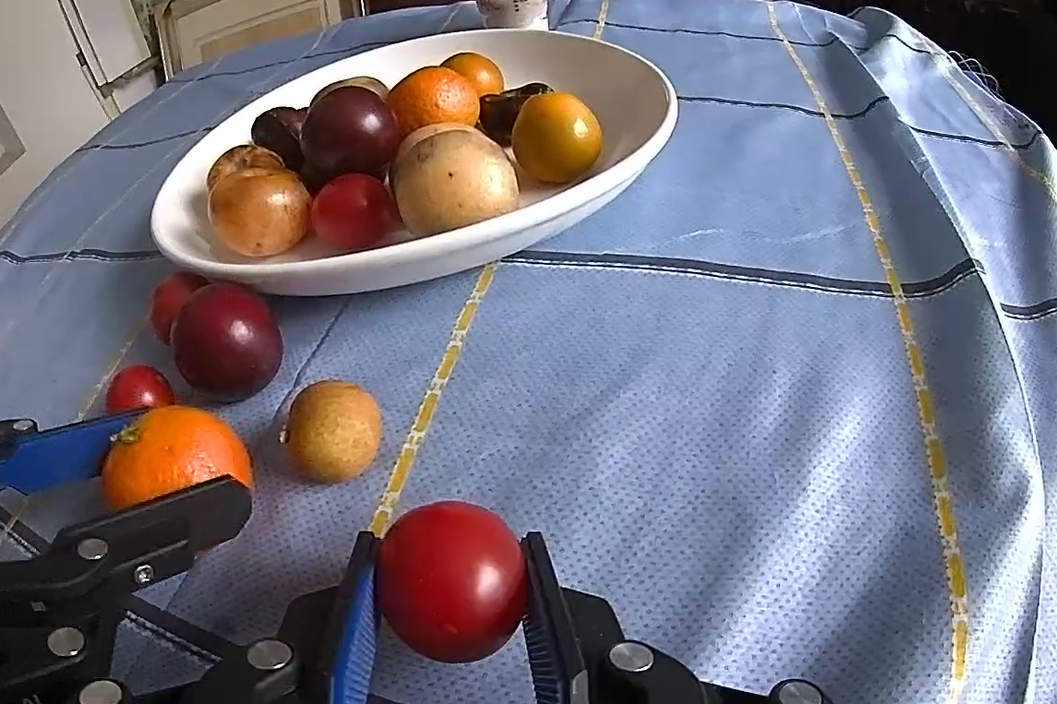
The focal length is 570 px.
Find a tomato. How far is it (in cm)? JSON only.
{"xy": [450, 566], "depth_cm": 10.1}
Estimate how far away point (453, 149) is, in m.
0.174
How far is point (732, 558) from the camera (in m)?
0.125
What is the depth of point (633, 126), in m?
0.224
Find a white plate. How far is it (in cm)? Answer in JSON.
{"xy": [625, 90], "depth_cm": 24.4}
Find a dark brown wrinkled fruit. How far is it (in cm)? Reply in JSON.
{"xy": [497, 107], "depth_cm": 24.2}
